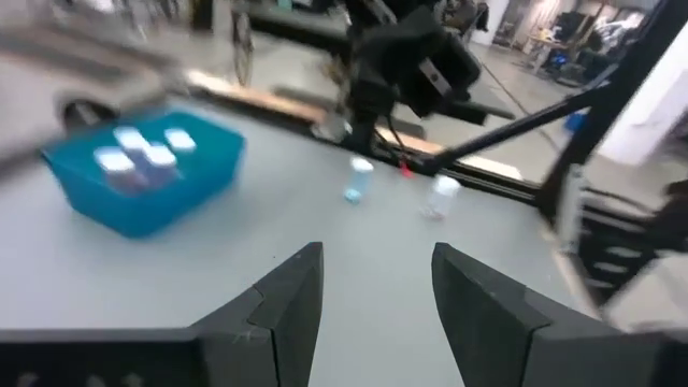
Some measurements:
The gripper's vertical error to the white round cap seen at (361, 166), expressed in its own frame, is 7 cm down.
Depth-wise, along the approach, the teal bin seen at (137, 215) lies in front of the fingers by 23 cm.
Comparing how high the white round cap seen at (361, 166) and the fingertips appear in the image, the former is higher.
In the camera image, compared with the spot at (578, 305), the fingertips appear higher.
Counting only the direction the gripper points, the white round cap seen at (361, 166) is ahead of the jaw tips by 39 cm.
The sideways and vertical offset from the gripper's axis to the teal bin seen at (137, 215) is 22 cm to the left and 8 cm down.
